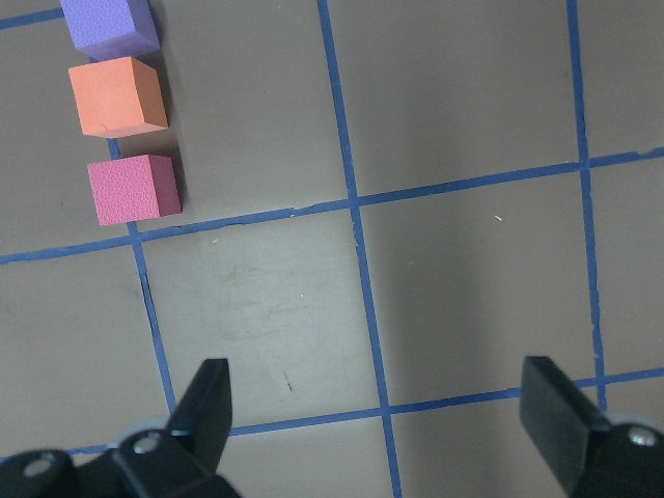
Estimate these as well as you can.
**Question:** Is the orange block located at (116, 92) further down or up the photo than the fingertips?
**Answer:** up

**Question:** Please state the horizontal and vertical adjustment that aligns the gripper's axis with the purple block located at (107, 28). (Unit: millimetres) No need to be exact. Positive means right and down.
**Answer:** (-228, -174)

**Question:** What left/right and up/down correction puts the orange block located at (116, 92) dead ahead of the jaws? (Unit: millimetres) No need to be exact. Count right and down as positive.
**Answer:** (-225, -119)

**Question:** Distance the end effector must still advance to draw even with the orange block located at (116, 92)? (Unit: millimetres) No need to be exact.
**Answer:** 312

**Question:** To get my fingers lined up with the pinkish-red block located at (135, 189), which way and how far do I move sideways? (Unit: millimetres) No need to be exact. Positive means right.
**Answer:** -213

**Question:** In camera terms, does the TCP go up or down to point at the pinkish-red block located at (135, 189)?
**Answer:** up

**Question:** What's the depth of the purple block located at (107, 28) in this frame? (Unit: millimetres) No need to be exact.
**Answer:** 434

